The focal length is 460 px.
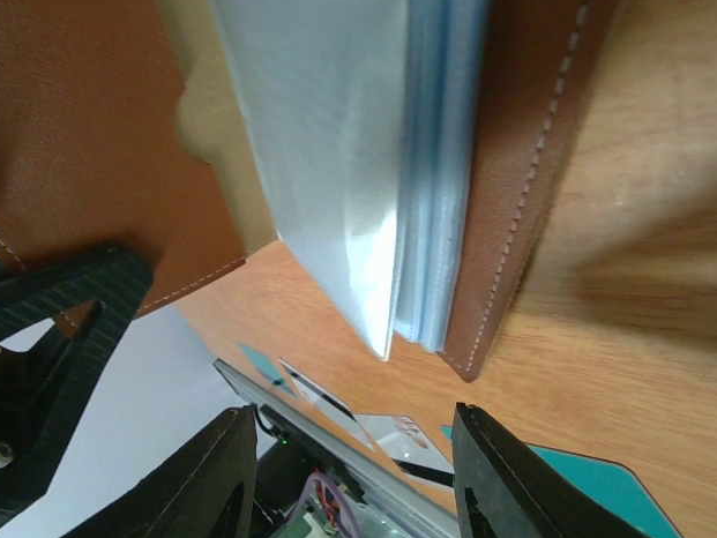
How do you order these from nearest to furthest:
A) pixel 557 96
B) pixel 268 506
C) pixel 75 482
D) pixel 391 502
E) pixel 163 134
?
1. pixel 557 96
2. pixel 163 134
3. pixel 391 502
4. pixel 268 506
5. pixel 75 482

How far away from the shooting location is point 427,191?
3.70 inches

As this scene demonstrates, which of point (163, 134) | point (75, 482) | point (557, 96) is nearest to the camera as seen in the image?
point (557, 96)

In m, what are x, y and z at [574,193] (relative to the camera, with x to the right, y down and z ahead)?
(0.035, -0.012, 0.075)

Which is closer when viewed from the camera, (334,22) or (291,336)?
(334,22)

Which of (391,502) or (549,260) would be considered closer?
(549,260)

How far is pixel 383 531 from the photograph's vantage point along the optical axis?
46.8 centimetres

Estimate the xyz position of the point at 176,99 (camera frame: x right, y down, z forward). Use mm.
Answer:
(-47, -43, 115)

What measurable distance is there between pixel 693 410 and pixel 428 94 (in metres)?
0.077

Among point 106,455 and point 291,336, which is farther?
point 106,455

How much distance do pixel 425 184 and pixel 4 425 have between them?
0.440 ft

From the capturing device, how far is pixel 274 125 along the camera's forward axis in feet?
0.396

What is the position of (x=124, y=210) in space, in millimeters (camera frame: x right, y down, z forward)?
(-62, -16, 119)

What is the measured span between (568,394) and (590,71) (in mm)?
78

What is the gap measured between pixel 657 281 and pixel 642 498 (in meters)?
0.074

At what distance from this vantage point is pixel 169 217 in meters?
0.129

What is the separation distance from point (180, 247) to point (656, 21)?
0.404ft

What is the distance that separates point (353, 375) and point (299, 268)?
0.072m

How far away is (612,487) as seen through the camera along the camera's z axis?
0.401ft

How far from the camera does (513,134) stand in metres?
0.075

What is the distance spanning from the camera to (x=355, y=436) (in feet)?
1.078

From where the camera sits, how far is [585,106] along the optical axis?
0.211 feet

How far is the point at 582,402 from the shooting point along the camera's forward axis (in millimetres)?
108
